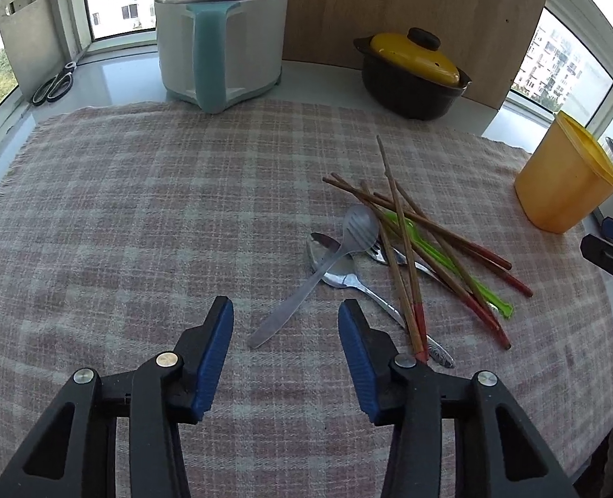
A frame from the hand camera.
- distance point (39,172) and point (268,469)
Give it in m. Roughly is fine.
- ~0.39 metres.
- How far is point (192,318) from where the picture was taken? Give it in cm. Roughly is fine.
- ~19 centimetres.
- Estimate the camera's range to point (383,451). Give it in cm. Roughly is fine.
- ~17 centimetres.
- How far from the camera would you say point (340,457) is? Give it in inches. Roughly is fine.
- ~6 inches.
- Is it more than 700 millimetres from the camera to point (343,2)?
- No.
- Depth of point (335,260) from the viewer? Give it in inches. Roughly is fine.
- ~9 inches.
